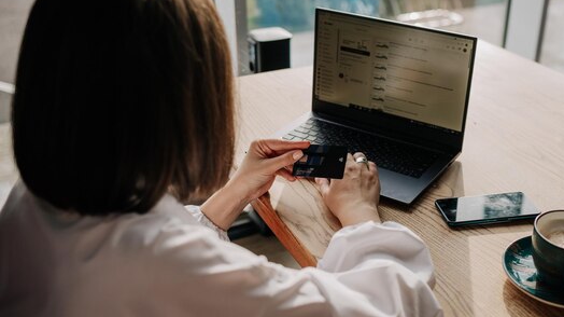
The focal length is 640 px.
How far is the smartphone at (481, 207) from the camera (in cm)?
109.0
